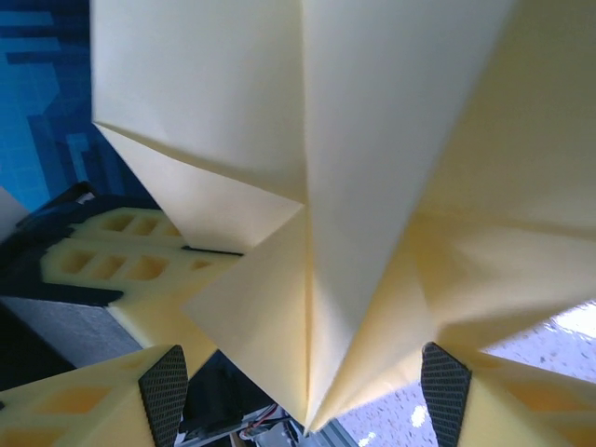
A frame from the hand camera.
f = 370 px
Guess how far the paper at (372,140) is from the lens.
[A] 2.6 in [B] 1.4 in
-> [A]
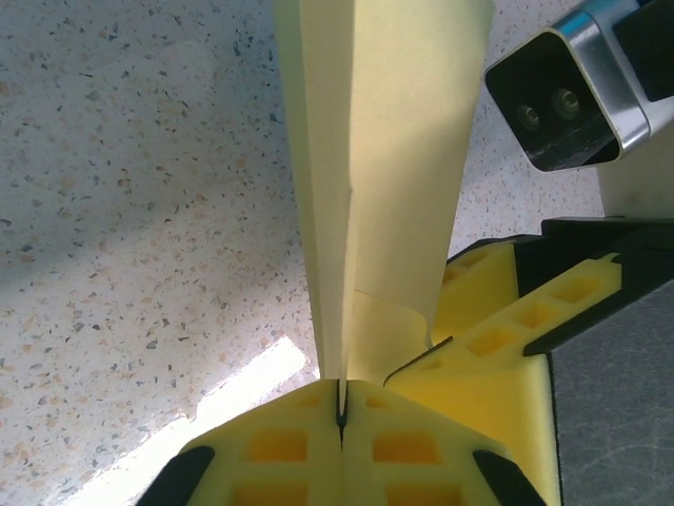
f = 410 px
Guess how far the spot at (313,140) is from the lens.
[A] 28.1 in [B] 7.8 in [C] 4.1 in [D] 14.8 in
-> [C]
